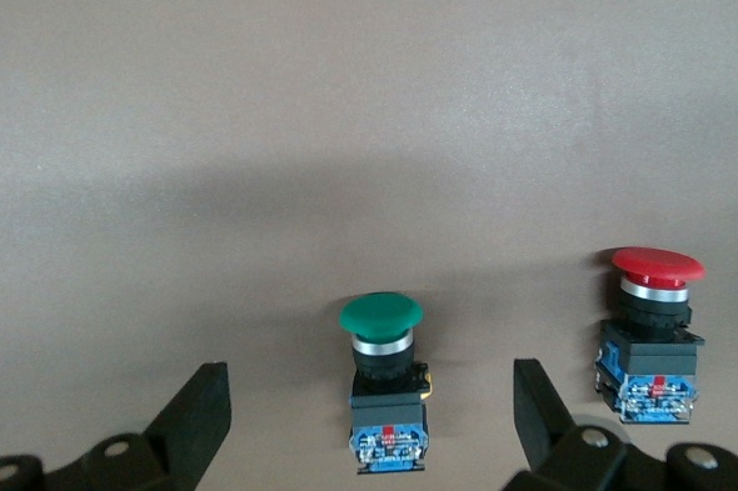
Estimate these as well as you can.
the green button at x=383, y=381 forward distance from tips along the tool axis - 5.5 centimeters.
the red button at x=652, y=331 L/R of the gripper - Right.
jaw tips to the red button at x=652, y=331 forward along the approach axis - 5.5 centimeters.
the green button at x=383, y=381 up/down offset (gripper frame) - Down 3.4 centimeters.
